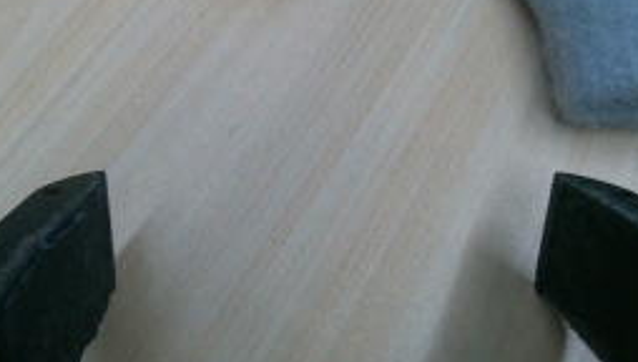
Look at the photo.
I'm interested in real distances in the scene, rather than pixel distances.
What is the distance between the spot at pixel x=46, y=147 and the spot at pixel x=619, y=237, measured point to point? about 10.7 centimetres
What is the distance between the spot at pixel x=342, y=101 and the spot at pixel x=375, y=56, measured point to point? about 1.5 centimetres
What is the distance between the spot at pixel x=609, y=325 and the spot at pixel x=71, y=260, measured point to point? about 7.7 centimetres
depth from camera for the spot at pixel x=619, y=237 about 7.8 centimetres
Depth estimate for the spot at pixel x=375, y=56, please. about 13.0 centimetres
